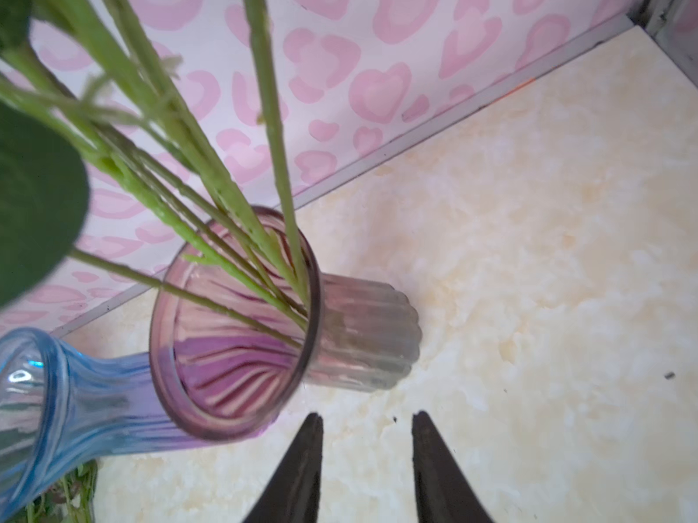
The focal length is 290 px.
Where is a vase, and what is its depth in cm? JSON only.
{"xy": [54, 409], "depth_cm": 15.4}
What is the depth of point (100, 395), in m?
0.185
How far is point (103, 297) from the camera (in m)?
0.539
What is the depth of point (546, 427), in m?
0.249
